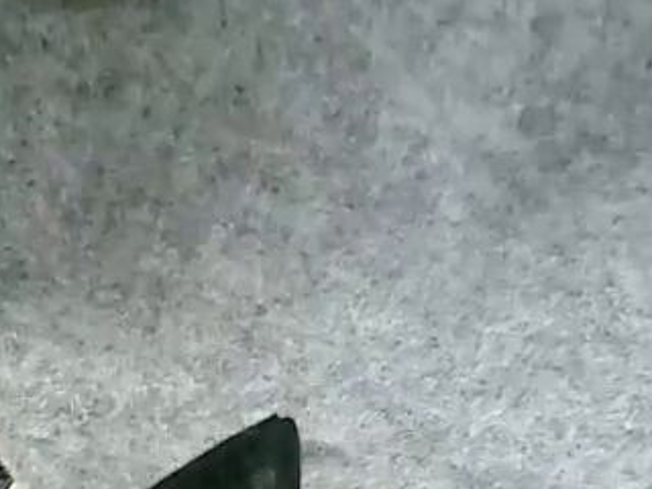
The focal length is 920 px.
Looking at the point at x=585, y=149 and the point at x=25, y=414, what sits nearer the lens is the point at x=585, y=149.
The point at x=139, y=45 lies at roughly 0.167 m from the camera.
The point at x=312, y=204 appears at a camera distance of 0.177 m.
In the real scene, the point at x=528, y=229 and the point at x=139, y=45 are separated by 0.080 m, point to point.
The estimated depth of the point at x=214, y=186 from the camera is 0.177 m.
The camera sees the point at x=528, y=229 at a depth of 0.176 m.
Seen from the camera, the point at x=490, y=333 lies at a depth of 0.186 m.
